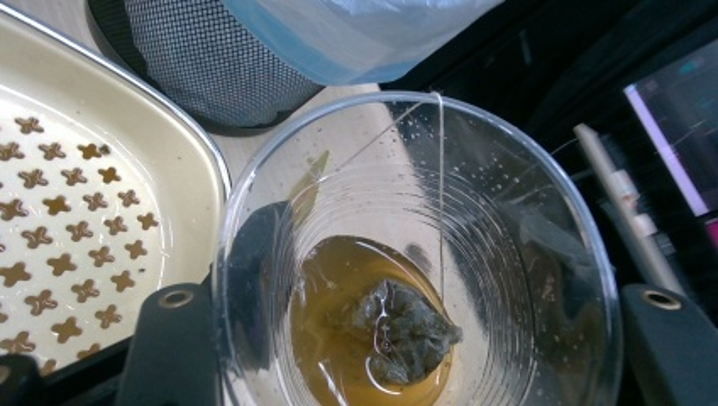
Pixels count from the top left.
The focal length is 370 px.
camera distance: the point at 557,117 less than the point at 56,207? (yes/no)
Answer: no
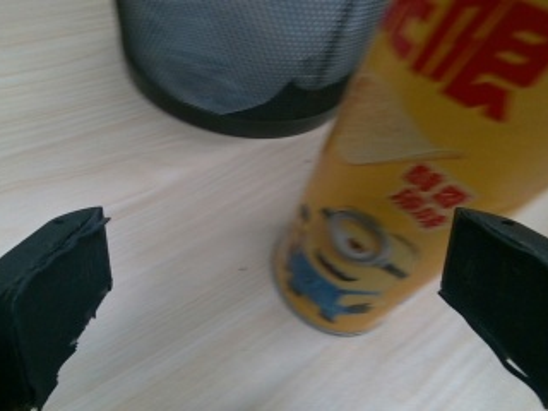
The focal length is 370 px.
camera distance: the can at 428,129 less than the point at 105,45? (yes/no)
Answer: yes
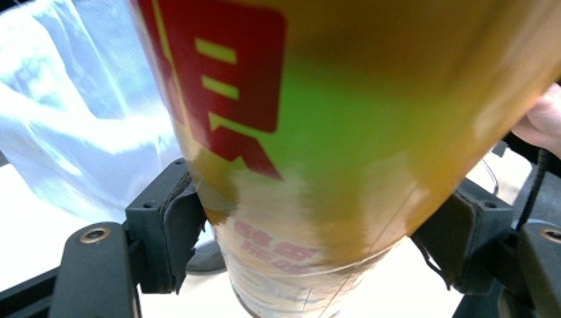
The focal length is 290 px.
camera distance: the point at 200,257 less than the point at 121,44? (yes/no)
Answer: no
